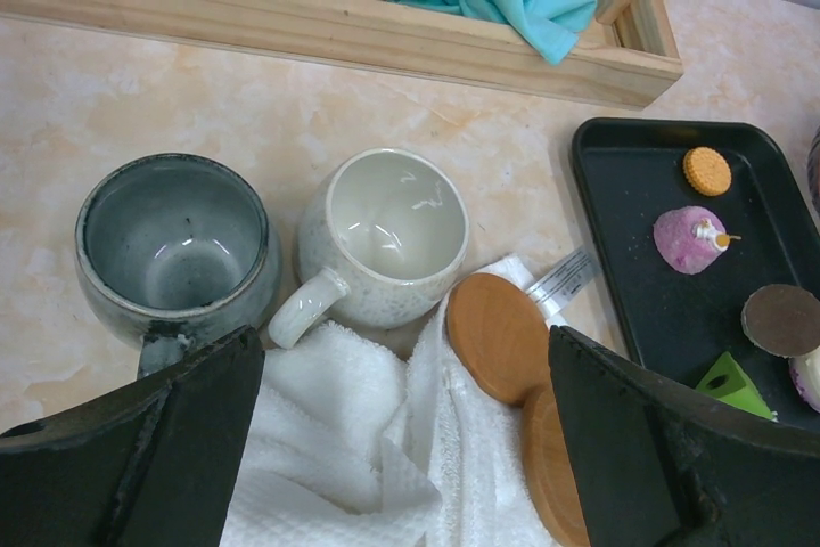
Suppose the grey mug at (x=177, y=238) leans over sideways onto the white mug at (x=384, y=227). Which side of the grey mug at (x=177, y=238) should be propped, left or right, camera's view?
Right
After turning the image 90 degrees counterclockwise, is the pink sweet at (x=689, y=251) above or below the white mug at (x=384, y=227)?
Above
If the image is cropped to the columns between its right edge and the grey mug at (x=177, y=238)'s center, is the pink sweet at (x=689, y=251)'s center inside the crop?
Yes
